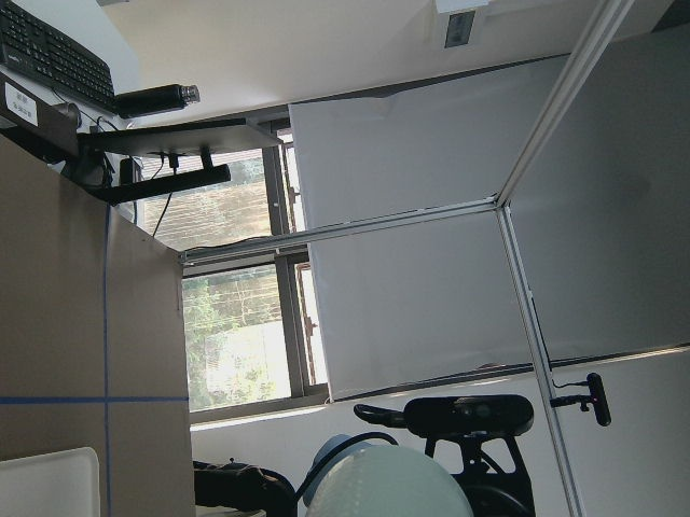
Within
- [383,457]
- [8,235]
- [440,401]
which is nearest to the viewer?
[383,457]

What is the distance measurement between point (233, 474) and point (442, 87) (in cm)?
232.4

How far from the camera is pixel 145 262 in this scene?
118.2 centimetres

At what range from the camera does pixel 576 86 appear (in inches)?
33.23

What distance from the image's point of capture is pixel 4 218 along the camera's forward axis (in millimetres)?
742

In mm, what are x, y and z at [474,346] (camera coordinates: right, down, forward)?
(652, 430, 2513)

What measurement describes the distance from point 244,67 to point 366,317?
144.7 centimetres

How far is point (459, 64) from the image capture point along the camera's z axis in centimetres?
285.7

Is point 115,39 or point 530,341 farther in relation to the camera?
point 115,39

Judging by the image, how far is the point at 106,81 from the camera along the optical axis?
1347 mm

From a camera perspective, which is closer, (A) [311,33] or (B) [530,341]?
(B) [530,341]

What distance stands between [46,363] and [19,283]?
0.132m

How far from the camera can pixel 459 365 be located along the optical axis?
2493mm

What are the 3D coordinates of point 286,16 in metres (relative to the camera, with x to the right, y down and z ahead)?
(-0.272, -1.131, 2.313)

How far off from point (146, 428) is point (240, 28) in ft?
6.345

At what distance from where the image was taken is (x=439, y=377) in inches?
97.81

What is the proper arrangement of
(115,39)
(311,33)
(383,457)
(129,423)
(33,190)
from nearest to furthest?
(383,457), (33,190), (129,423), (115,39), (311,33)

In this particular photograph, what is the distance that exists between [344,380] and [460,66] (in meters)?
1.887

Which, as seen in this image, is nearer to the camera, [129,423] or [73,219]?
[73,219]

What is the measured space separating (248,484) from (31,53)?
1580mm

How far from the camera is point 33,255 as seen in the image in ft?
2.603

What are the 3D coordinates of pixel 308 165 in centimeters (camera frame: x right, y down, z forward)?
(-20.8, -55.0, 287.9)

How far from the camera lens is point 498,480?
1.062 feet
